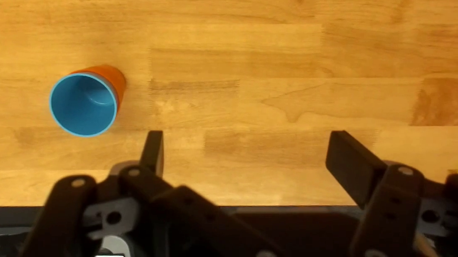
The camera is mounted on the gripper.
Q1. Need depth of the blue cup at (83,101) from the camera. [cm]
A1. It's about 42.8 cm away.

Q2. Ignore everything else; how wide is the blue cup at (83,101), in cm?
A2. Looks like 9.2 cm.

